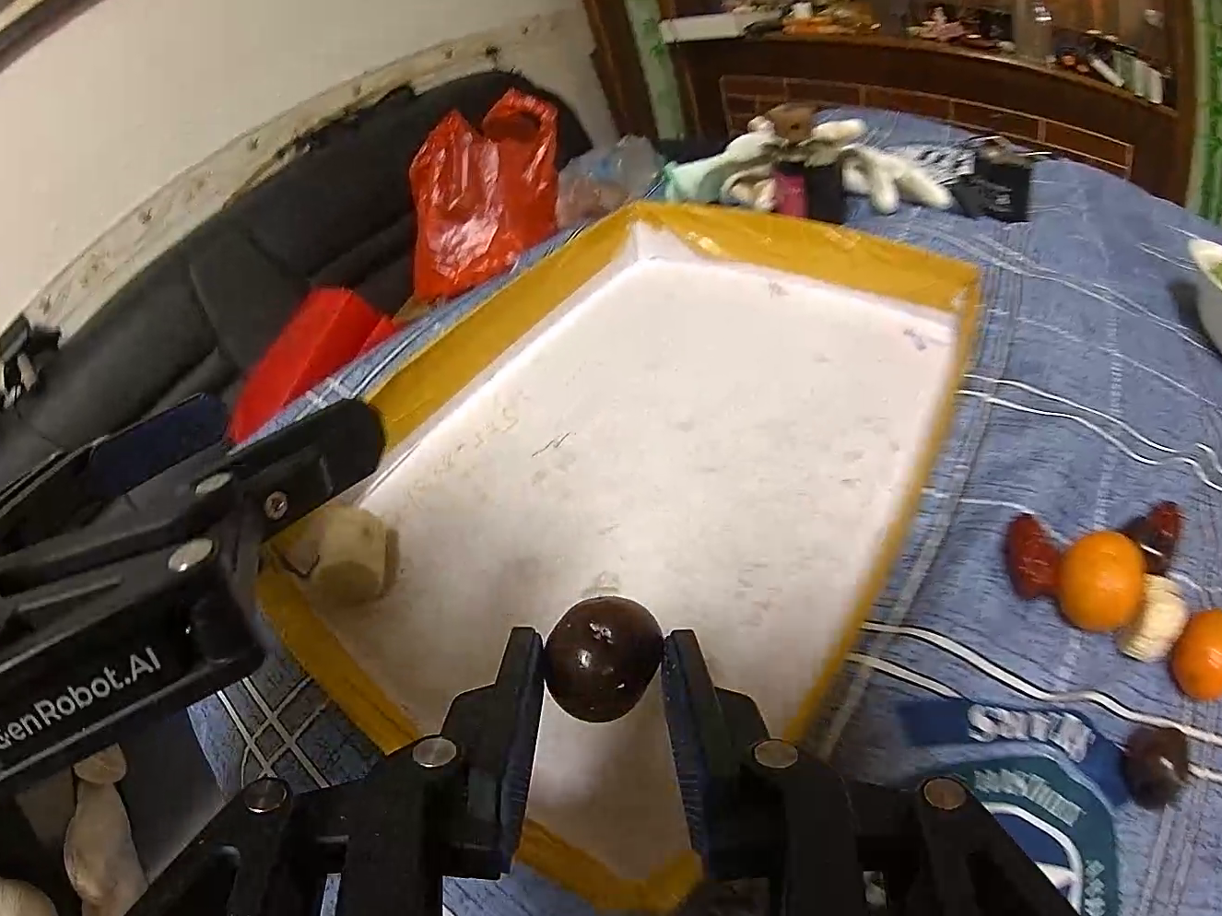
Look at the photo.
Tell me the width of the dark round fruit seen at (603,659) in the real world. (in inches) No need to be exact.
Roughly 1 inch.
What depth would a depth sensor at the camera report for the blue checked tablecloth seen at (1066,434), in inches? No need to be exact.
Roughly 8 inches.
